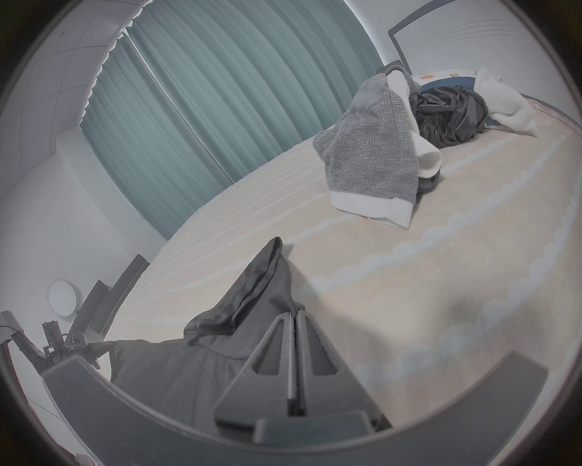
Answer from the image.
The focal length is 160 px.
Tell me the distance from the viewpoint to the spot at 219,268.
(A) 26.1 centimetres (B) 43.8 centimetres
A
Which one's nearer, the spot at 364,171 or the spot at 170,135?
(A) the spot at 170,135 (B) the spot at 364,171
B
What's the spatial distance between the spot at 364,171 and the spot at 306,290?
(A) 6.4 centimetres (B) 13.8 centimetres (C) 2.9 centimetres
B
From this vantage point, how far off is the spot at 392,153?
(A) 13.2 centimetres (B) 52.8 centimetres (C) 26.4 centimetres
A
